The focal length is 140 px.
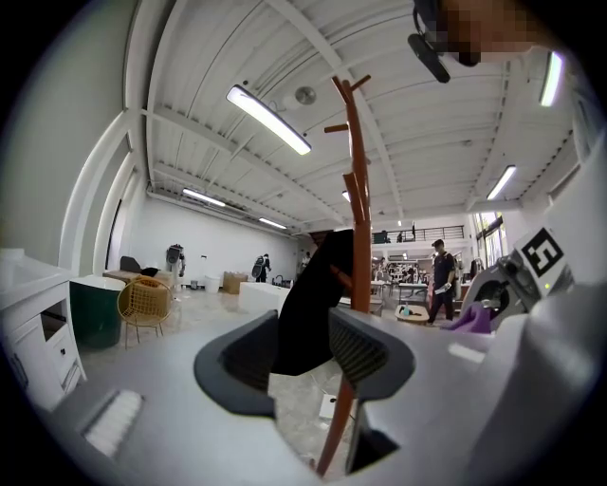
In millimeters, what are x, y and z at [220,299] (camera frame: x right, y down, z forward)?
(-2179, 1487, 3210)

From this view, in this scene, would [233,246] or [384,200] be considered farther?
[233,246]

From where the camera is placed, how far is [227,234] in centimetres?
425.2

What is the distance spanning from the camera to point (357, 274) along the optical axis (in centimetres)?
22.3

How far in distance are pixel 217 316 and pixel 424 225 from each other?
6.139 meters

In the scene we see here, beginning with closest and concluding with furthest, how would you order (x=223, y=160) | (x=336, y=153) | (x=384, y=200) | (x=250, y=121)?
(x=250, y=121), (x=336, y=153), (x=223, y=160), (x=384, y=200)

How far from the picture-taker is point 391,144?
1.666 metres

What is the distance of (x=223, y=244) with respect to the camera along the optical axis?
4168mm

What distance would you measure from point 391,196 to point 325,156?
1.989 m

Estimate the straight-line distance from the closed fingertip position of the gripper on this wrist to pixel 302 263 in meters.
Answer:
4.794

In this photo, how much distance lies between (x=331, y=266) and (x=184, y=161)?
3580mm

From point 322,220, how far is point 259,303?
3235 millimetres

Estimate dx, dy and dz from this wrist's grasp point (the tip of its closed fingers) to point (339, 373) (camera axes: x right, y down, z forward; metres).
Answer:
(0.342, 1.327, 1.050)

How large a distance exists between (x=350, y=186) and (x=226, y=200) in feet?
14.461

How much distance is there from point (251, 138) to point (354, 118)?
1.894 metres

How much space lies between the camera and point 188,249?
340.3cm

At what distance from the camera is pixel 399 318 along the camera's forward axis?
158.7cm

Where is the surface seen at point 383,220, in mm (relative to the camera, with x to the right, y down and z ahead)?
(2287, -613, 3869)

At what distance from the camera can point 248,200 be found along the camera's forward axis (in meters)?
3.798

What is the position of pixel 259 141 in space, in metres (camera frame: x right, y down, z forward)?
(-0.711, -1.539, 1.890)

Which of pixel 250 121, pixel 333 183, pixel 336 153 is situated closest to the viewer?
pixel 250 121

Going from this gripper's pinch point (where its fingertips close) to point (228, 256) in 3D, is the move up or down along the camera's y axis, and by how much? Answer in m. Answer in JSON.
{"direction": "down", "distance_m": 0.436}

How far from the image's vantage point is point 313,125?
5.181 ft

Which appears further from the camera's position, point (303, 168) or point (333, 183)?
point (333, 183)

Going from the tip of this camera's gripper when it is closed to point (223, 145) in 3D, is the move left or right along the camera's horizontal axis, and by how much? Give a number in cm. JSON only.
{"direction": "left", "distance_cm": 125.8}

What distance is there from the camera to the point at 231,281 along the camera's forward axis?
397.1cm
